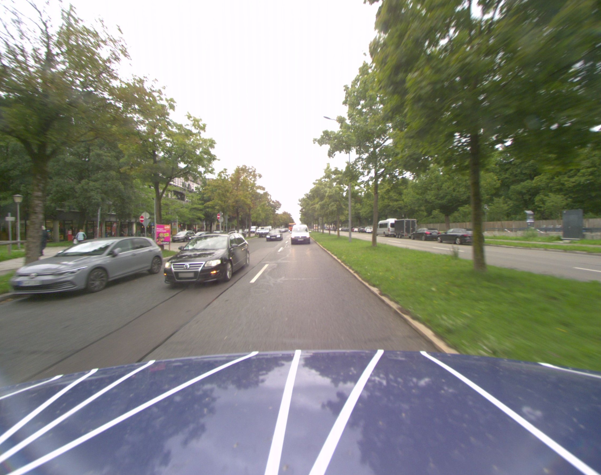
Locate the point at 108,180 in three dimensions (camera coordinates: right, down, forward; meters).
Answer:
(-18.86, -5.61, 23.42)

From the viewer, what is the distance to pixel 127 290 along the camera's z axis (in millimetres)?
7289

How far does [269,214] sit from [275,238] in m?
31.3

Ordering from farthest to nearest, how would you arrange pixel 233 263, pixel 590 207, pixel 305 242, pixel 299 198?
pixel 299 198
pixel 590 207
pixel 305 242
pixel 233 263

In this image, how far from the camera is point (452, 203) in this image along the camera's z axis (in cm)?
3303

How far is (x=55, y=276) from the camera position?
5866mm

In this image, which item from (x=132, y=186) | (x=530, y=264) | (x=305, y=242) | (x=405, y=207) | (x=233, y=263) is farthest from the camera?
(x=405, y=207)

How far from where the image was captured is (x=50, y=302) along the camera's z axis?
6302mm

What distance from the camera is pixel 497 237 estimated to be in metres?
23.1

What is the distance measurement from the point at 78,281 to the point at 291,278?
567 cm

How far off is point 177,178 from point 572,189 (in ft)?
151

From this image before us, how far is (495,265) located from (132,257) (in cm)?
1318

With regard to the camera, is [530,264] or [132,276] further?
[530,264]

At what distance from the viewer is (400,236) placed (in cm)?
3297

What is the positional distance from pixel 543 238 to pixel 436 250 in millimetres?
11279

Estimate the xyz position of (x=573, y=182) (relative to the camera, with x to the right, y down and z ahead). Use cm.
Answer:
(3477, -708, 3122)

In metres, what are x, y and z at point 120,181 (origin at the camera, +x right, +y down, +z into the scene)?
(-19.69, -6.07, 26.22)

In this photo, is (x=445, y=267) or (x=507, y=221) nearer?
(x=445, y=267)

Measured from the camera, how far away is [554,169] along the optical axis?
531 centimetres

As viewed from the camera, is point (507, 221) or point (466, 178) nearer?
point (466, 178)

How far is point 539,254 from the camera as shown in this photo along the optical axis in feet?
43.7

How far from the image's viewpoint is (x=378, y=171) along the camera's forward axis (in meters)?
11.9

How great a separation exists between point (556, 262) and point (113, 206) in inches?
1629
